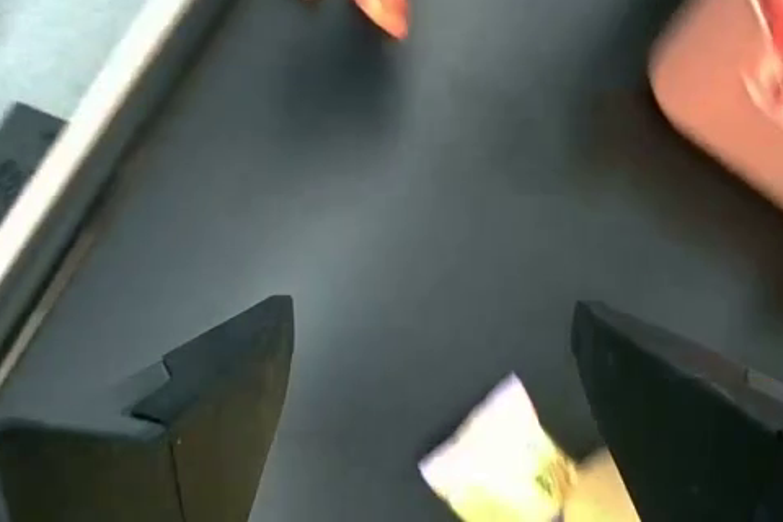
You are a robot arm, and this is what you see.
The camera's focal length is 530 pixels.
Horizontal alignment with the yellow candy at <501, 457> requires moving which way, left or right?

Right

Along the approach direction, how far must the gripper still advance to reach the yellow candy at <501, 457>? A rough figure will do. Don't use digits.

Fourteen centimetres

